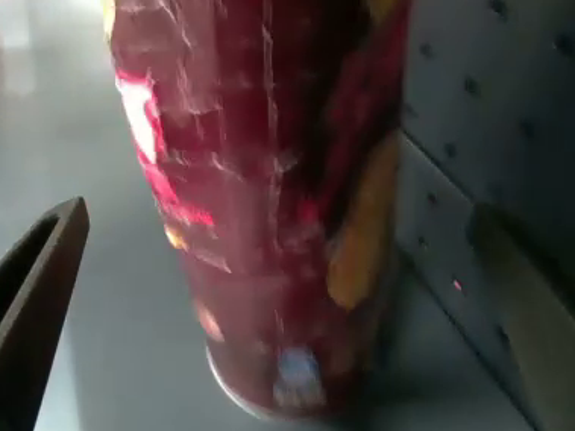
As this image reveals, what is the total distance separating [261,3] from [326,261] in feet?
0.208

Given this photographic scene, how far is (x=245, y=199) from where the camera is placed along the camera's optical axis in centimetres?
10.3

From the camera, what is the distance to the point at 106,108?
13.55 inches

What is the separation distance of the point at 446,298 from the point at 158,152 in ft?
0.511

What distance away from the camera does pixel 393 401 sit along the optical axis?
0.200m

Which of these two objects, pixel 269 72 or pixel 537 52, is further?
pixel 537 52

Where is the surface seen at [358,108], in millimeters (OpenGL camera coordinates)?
(13, 20, -97)

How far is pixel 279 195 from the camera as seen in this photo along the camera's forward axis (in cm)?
10.2

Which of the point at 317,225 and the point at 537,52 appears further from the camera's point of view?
the point at 537,52

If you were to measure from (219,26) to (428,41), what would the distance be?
13.5 centimetres

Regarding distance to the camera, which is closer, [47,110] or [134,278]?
[134,278]

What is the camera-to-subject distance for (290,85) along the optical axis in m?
0.087

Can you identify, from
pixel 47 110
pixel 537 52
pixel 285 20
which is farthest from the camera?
pixel 47 110

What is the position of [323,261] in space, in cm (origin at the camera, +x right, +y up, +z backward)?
(0.8, -1.1, -12.0)

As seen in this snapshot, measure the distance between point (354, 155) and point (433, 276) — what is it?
0.439 ft

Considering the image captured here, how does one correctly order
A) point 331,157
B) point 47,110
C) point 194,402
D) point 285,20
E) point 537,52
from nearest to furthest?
1. point 285,20
2. point 331,157
3. point 537,52
4. point 194,402
5. point 47,110

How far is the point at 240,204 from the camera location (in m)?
0.104

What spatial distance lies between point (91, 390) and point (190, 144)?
0.150 meters

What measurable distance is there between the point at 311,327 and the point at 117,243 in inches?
6.02

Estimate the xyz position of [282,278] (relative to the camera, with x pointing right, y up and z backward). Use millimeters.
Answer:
(-2, -15, -121)

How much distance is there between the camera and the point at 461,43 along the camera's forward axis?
0.177m

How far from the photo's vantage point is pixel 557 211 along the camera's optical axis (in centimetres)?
15.1

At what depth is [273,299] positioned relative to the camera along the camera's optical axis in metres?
0.127
